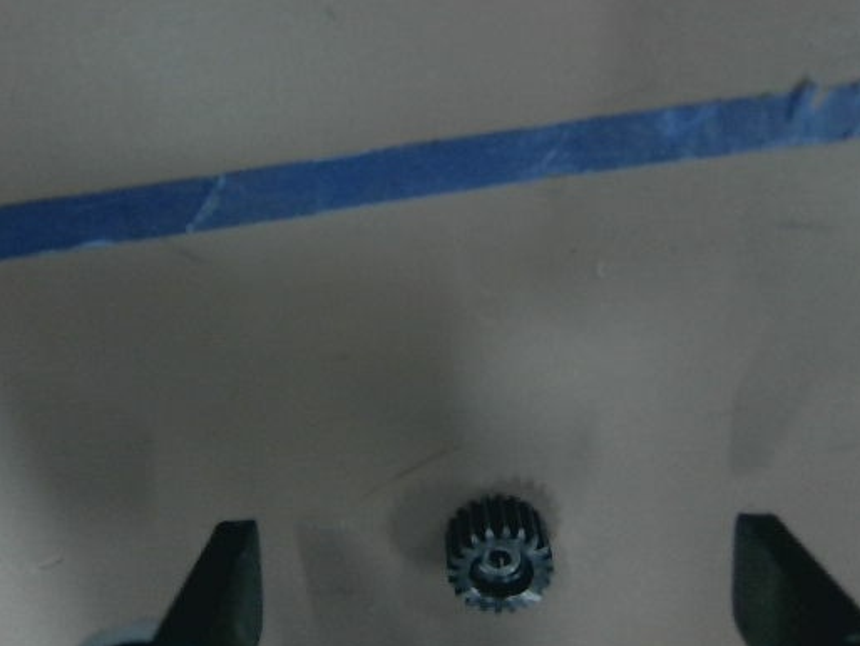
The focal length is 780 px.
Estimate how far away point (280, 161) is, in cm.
13.8
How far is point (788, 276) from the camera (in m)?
0.149
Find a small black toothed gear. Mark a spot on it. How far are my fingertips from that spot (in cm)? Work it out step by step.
Where the fingertips would meet: at (491, 534), depth ≈ 16.0 cm
Small black toothed gear: at (499, 554), depth ≈ 16.1 cm
Forward = object depth - fingertip depth = 16.1 - 16.0 = 0.1 cm
Right of the fingertips ≈ 0.2 cm
Down from the fingertips ≈ 0.5 cm
Total distance = √(forward² + right² + down²) = √(0.1² + 0.2² + 0.5²) = 0.5 cm
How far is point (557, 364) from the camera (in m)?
0.153
